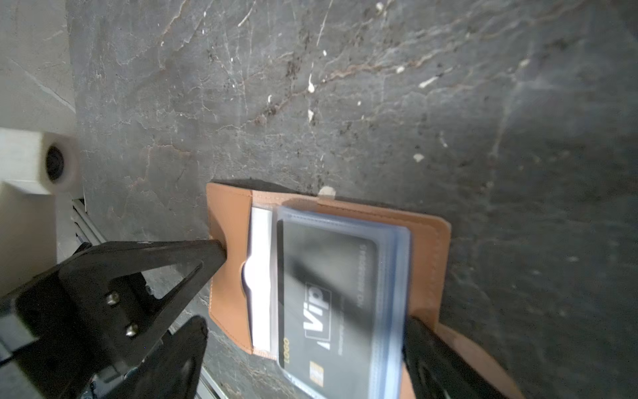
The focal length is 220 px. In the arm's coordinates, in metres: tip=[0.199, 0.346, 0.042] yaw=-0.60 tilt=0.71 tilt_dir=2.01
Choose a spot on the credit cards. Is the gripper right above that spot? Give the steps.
Credit cards: pixel (328, 276)
Spot straight below the gripper: (323, 307)
Offset right in the picture ≈ 0.002 m
Offset up in the picture ≈ 0.015 m
Picture right, in the arm's axes = (cos(yaw), sin(yaw)) = (cos(-0.60), sin(-0.60)) = (0.825, -0.565)
Picture up, in the arm's axes = (-sin(yaw), cos(yaw)) = (0.565, 0.825)
Move = offset right * picture right + offset up * picture up = 0.002 * (0.825, -0.565) + 0.015 * (0.565, 0.825) = (0.010, 0.011) m
Goal = tip + move = (0.199, 0.346) + (0.010, 0.011) = (0.209, 0.357) m
Length of the move = sqrt(0.010^2 + 0.011^2) = 0.015 m
Lined up (within 0.02 m)? 0.015 < 0.02, so yes
